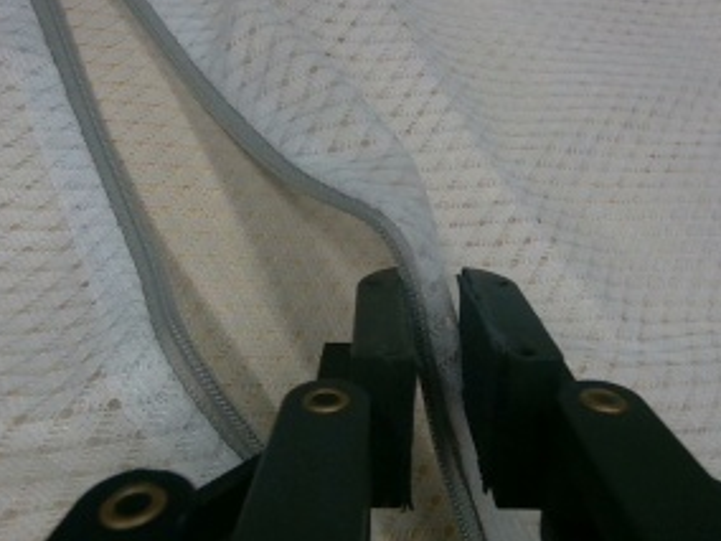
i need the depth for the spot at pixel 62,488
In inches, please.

4 inches

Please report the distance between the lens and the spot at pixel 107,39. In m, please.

0.15 meters

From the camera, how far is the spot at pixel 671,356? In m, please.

0.13 meters

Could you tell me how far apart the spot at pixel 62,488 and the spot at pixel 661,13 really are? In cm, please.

24 centimeters

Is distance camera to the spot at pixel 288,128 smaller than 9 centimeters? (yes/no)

no

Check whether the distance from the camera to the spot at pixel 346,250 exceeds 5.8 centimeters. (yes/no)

yes

